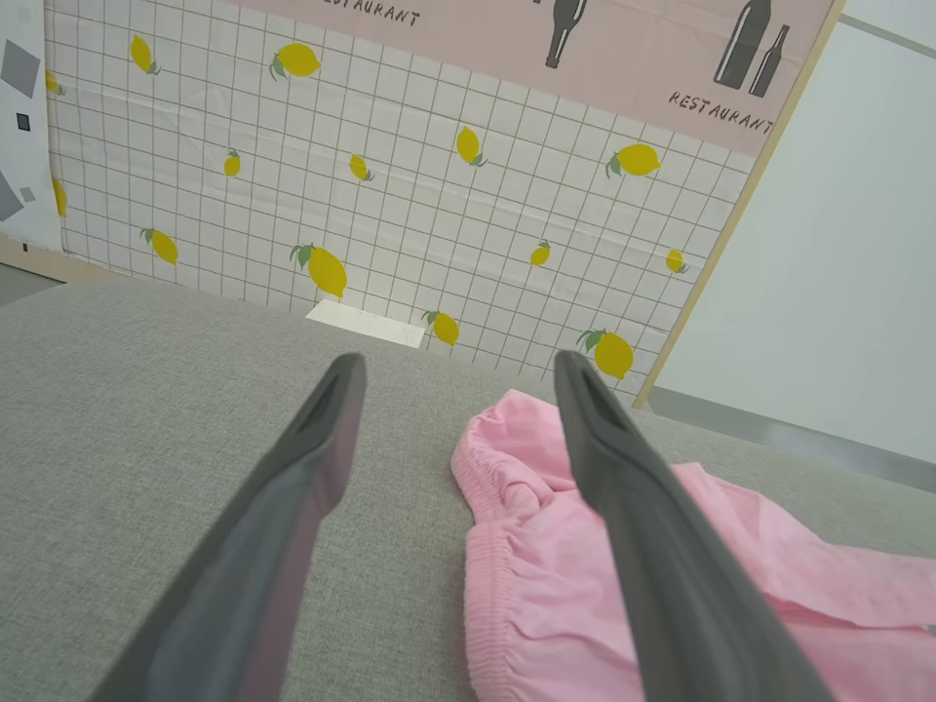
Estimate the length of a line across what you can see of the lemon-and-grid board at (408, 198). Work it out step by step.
Real size ≈ 124.3 cm
Opposite edges: (48, 103), (697, 275)
Apparent size = √((697 - 48)² + (275 - 103)²) = 671 px
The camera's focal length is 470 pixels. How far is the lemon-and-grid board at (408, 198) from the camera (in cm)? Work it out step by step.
Depth = focal length × real size / apparent size = 470 × 124.3 / 671 = 87.1 cm
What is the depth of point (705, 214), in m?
0.803
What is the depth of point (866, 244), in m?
0.898
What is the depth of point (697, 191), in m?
0.791
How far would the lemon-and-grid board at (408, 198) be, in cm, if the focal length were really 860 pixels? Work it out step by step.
Depth = focal length × real size / apparent size = 860 × 124.3 / 671 = 159.3 cm
